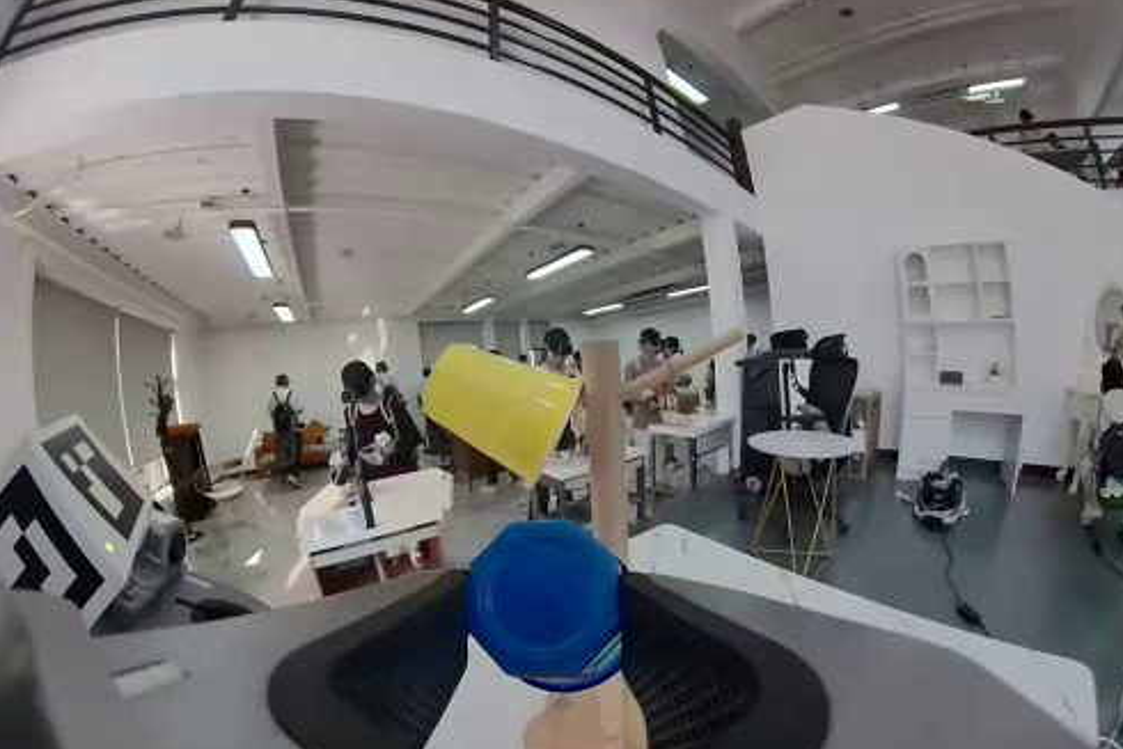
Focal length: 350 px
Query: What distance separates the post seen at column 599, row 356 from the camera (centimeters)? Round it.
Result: Somewhere near 18 cm.
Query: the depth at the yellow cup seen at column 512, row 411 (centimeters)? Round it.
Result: Roughly 18 cm from the viewpoint.
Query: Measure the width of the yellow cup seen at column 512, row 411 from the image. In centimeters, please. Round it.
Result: 5 cm wide.
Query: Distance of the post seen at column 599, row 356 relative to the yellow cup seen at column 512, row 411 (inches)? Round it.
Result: It's about 2 in.
